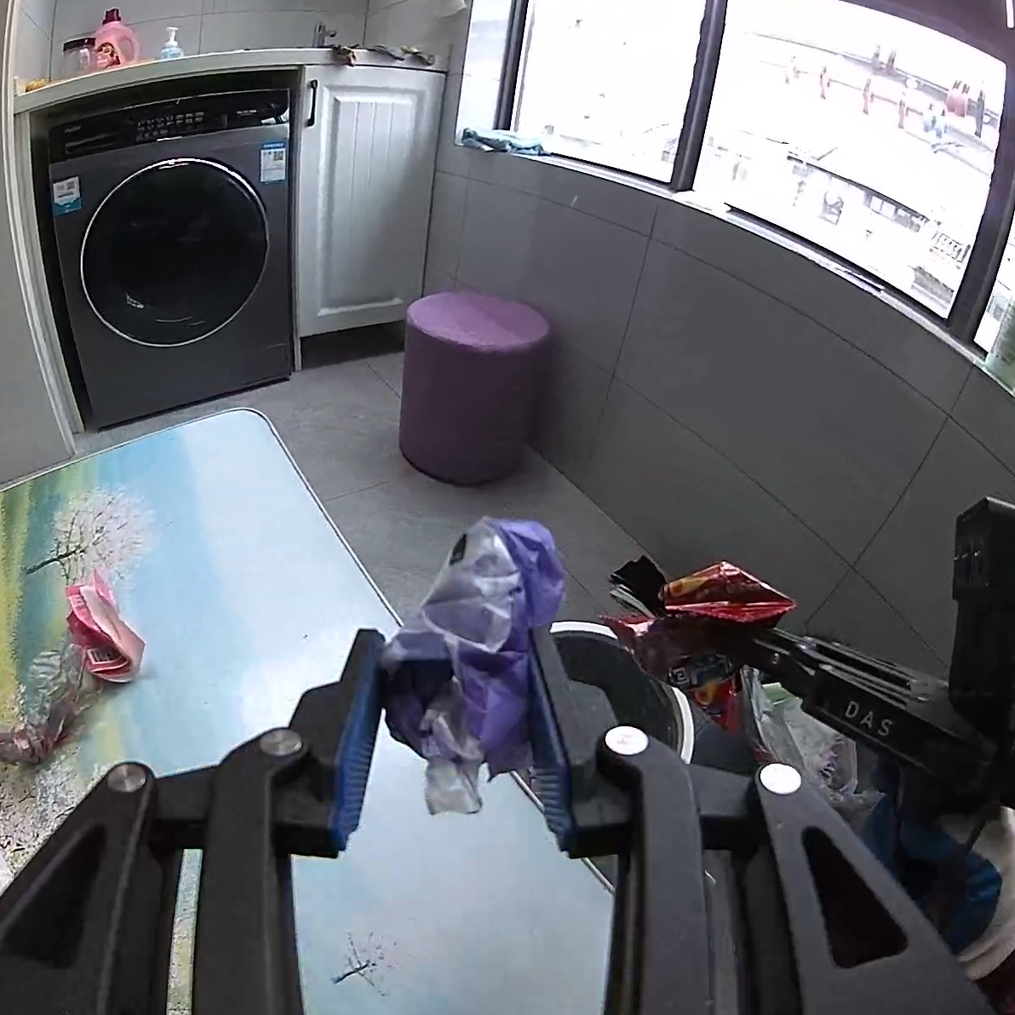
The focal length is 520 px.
Scanning sideways across the image, starting from which edge, left or right, would the washing machine at pixel column 170, row 203 turn up later?
[A] left
[B] right
[B]
Placing a thin print of this photo face down on a lightbox and looking down through the paper, which side would the washing machine at pixel column 170, row 203 appear on: right or left?
[A] left
[B] right
[B]
